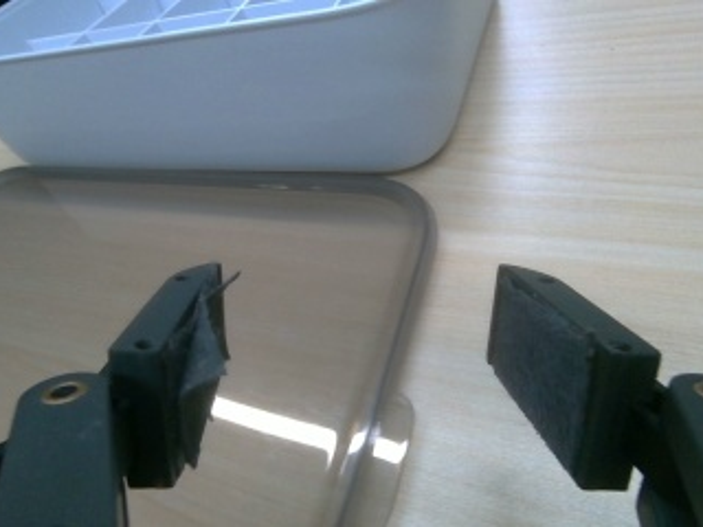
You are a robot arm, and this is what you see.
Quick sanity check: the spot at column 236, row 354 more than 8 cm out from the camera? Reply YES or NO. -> YES
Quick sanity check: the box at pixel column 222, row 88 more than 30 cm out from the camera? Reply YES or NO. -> NO
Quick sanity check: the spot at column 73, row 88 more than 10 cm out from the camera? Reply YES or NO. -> YES
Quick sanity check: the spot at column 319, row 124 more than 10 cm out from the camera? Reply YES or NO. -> YES
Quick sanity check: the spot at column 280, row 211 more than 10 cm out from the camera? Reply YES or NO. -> YES
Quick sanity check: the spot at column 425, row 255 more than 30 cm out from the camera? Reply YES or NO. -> NO
